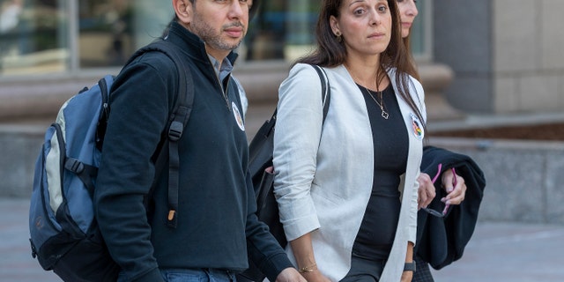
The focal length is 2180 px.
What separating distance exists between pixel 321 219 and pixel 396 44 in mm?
1014

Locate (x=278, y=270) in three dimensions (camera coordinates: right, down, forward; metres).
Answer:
(-0.01, 0.40, 6.71)

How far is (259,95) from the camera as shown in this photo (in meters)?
31.0

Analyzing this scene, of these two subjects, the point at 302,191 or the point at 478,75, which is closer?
the point at 302,191

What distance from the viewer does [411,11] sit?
9.12m

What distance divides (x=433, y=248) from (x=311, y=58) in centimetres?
138

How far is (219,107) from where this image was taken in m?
6.17

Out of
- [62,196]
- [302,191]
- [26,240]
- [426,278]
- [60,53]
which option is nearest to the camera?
[62,196]

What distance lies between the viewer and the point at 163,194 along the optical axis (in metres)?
5.95

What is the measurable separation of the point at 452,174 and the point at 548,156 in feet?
32.4

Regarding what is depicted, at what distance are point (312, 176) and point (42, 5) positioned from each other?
67.1 feet

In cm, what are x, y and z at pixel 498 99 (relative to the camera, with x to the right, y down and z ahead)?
(364, -70, 3662)

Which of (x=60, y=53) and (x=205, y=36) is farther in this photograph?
(x=60, y=53)

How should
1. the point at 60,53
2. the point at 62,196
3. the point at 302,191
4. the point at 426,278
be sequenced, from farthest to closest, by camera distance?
the point at 60,53
the point at 426,278
the point at 302,191
the point at 62,196

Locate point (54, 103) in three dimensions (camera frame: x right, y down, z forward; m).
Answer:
(-2.80, -0.46, 26.81)

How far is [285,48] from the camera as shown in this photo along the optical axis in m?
32.4

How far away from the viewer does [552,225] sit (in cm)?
1887

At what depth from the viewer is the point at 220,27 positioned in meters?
6.35

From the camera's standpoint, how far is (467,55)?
37062 millimetres

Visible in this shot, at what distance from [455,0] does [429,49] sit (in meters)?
1.97

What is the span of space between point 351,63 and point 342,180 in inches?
22.7

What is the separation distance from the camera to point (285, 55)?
32.5m

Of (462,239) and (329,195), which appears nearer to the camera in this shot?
(329,195)
